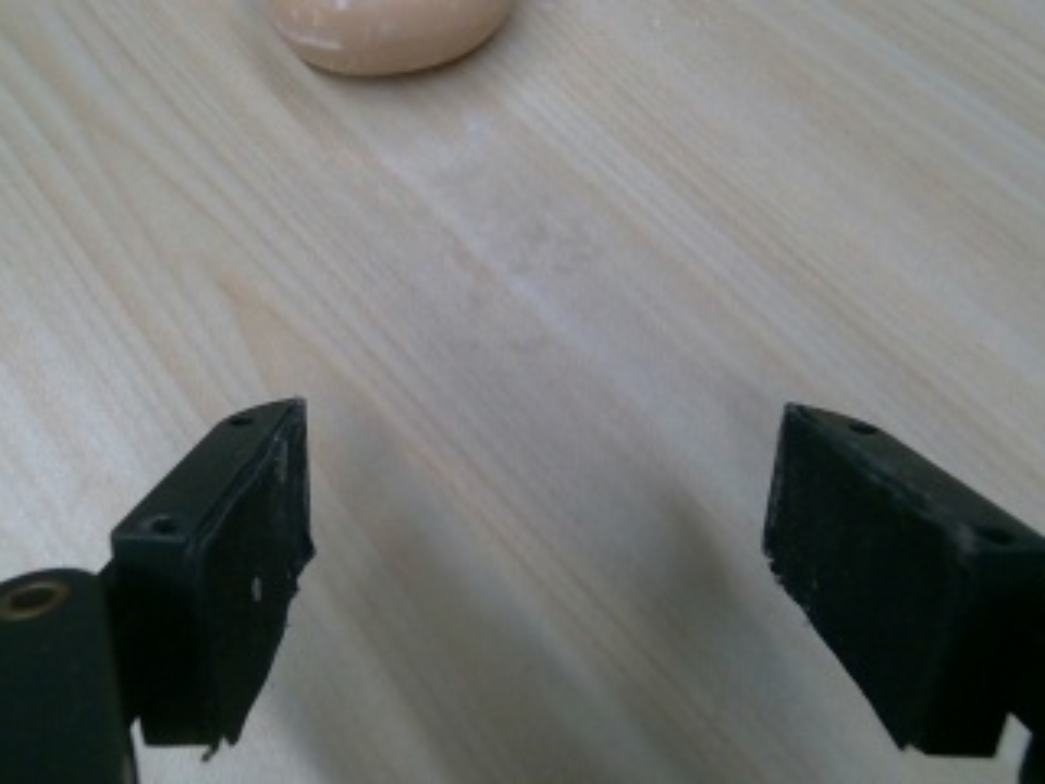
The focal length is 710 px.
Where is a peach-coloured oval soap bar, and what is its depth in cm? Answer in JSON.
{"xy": [357, 37], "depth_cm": 13.3}
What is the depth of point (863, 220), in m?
0.137
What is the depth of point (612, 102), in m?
0.145
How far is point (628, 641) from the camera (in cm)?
11.5
